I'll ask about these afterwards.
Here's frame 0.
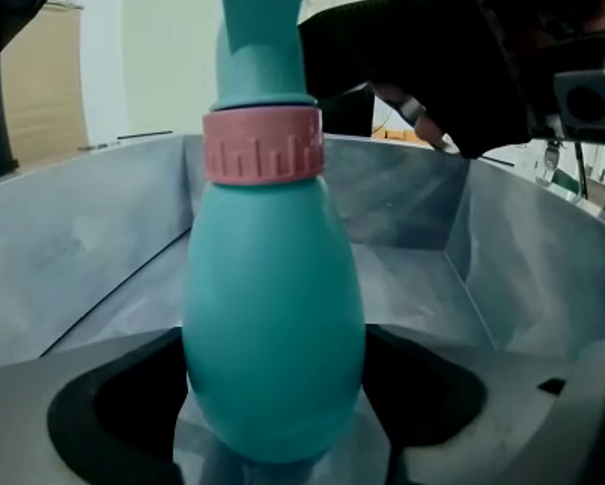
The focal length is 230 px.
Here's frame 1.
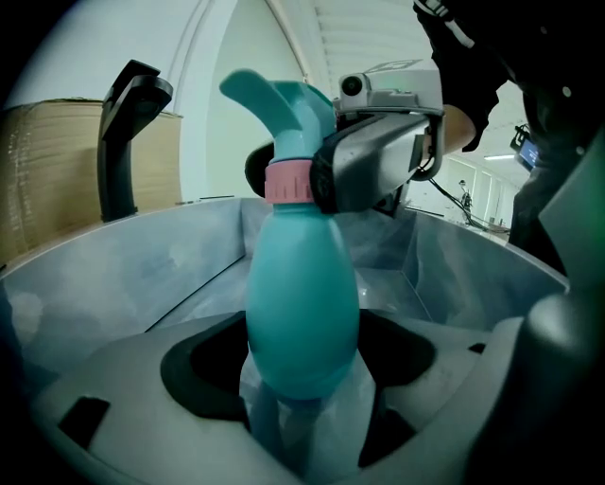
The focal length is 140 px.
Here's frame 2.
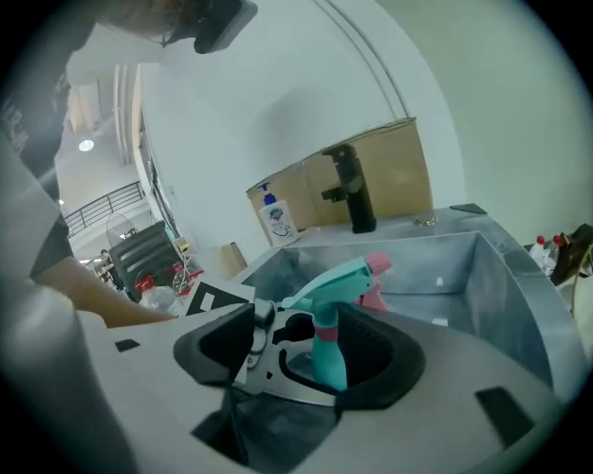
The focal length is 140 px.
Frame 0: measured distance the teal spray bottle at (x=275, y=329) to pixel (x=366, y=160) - 22.9 cm
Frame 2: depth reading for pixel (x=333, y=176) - 35.9 cm
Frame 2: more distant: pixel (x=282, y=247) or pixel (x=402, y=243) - Pixel (x=282, y=247)
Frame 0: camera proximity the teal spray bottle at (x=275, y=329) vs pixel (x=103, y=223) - The teal spray bottle at (x=275, y=329)
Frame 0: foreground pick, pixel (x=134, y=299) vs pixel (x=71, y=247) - Pixel (x=71, y=247)
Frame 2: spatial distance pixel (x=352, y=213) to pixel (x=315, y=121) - 27.5 cm
